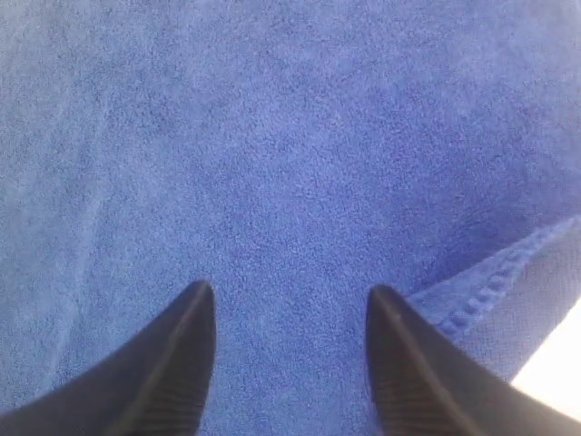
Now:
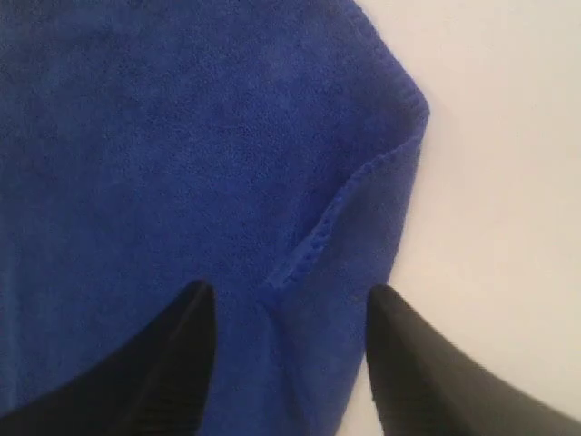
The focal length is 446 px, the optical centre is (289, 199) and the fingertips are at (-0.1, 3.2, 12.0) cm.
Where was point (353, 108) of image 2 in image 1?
[557, 138]
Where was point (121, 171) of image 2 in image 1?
[243, 134]
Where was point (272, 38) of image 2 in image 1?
[474, 27]
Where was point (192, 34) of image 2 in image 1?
[372, 0]
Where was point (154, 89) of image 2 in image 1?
[307, 53]
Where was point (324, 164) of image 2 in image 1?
[497, 195]
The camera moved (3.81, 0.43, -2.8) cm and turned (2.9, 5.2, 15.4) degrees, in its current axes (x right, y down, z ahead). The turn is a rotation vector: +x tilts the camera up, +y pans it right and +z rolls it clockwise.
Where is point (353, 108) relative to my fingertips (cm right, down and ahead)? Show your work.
In image 1: (557, 138)
Lens distortion: small
With the camera's turn undone = (557, 138) rotated by (-2.9, -5.2, -15.4) degrees = (482, 103)
Parallax in x = 482 - 353 = 129 px
Pixels from centre = 482 - 289 = 193 px
Depth = (focal length × move right - pixels from centre × move ahead) / parallax = (446 × 3.81 - 193 × (-2.8)) / 129 = (1699.26 - (-540.4)) / 129 = 2239.66 / 129 = 17.4 cm
Right of the camera = (x - centre x) × depth / focal length = (353 - 289) × 17.4 / 446 = 2.5 cm
Down from the camera = (y - centre y) × depth / focal length = (108 - 199) × 17.4 / 446 = -3.6 cm
Offset = (right, down, depth) - fingertips = (2.5, -3.6, 17.4) - (-0.1, 3.2, 12.0) = (2.6, -6.8, 5.4) cm
Between the fingers? no
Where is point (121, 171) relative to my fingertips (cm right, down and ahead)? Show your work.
In image 1: (243, 134)
Lens distortion: small
With the camera's turn undone = (243, 134) rotated by (-2.9, -5.2, -15.4) degrees = (190, 176)
Parallax in x = 190 - 121 = 69 px
Pixels from centre = 190 - 289 = -99 px
Depth = (focal length × move right - pixels from centre × move ahead) / parallax = (446 × 3.81 - (-99) × (-2.8)) / 69 = (1699.26 - 277.2) / 69 = 1422.06 / 69 = 20.6 cm
Right of the camera = (x - centre x) × depth / focal length = (121 - 289) × 20.6 / 446 = -7.8 cm
Down from the camera = (y - centre y) × depth / focal length = (171 - 199) × 20.6 / 446 = -1.3 cm
Offset = (right, down, depth) - fingertips = (-7.8, -1.3, 20.6) - (-0.1, 3.2, 12.0) = (-7.7, -4.5, 8.6) cm
Between the fingers? no
